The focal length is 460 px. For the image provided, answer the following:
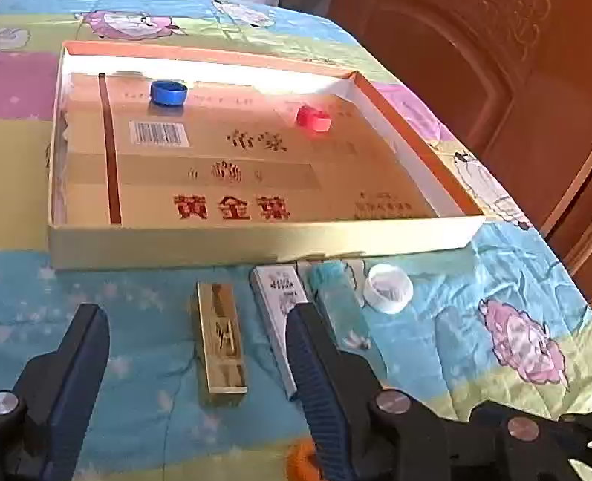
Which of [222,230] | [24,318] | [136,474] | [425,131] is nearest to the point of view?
[136,474]

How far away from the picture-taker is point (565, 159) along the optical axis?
626mm

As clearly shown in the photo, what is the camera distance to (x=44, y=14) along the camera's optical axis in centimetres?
43.7

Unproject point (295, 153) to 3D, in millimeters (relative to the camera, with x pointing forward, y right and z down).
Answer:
(352, 0, -67)

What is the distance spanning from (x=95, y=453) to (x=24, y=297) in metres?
0.09

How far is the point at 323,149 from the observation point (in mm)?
373

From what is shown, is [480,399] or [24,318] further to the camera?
[480,399]

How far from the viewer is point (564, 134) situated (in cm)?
62.2

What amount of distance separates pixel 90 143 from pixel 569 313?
40.6 cm

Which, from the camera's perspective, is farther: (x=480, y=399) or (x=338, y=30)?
(x=338, y=30)

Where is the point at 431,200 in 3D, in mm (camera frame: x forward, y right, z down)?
(379, 117, -32)

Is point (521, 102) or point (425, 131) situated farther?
point (521, 102)

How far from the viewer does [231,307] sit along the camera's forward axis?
0.22 meters

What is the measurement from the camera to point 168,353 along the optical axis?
0.21 meters

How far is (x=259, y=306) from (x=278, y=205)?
0.282ft

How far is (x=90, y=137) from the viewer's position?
0.917 feet

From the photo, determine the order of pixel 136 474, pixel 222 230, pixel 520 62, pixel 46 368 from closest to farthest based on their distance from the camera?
pixel 46 368, pixel 136 474, pixel 222 230, pixel 520 62

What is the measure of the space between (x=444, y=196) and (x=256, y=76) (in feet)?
0.69

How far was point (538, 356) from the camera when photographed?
11.51 inches

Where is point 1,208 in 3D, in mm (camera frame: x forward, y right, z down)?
(222, -167, -16)

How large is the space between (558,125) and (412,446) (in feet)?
2.36

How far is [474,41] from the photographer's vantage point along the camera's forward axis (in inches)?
29.62

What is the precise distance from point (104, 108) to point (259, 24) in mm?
364
